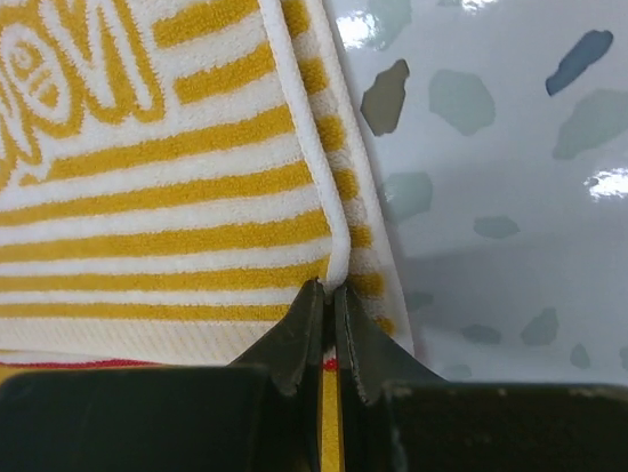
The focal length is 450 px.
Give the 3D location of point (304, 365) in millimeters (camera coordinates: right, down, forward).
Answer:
(-2, 23, 80)

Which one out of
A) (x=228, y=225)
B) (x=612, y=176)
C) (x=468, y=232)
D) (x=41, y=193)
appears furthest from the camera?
(x=41, y=193)

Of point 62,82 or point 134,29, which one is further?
point 62,82

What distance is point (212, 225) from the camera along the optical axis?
0.155 meters

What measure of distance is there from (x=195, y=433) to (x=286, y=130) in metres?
0.108

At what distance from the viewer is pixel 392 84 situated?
11.9cm

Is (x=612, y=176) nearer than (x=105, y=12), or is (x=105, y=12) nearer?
(x=612, y=176)

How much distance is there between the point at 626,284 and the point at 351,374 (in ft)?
0.275

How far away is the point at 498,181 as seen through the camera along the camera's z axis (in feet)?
0.381

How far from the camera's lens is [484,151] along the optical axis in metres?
0.115

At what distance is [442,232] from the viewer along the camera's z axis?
129 millimetres

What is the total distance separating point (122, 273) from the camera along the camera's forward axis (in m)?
0.186

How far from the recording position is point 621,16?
0.092m

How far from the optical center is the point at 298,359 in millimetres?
83

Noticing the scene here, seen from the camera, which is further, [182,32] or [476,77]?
[182,32]

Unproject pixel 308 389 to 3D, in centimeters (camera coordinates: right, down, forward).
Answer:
(-0.1, 2.2, 6.5)

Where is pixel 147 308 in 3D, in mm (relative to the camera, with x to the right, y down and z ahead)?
(-68, 29, 187)

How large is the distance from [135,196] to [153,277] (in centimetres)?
3.3

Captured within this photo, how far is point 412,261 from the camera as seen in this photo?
0.448 ft

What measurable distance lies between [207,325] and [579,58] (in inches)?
5.78

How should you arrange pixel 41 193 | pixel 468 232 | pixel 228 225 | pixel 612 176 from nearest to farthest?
pixel 612 176, pixel 468 232, pixel 228 225, pixel 41 193

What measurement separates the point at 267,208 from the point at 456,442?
0.117m

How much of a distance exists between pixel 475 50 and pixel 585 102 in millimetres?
28
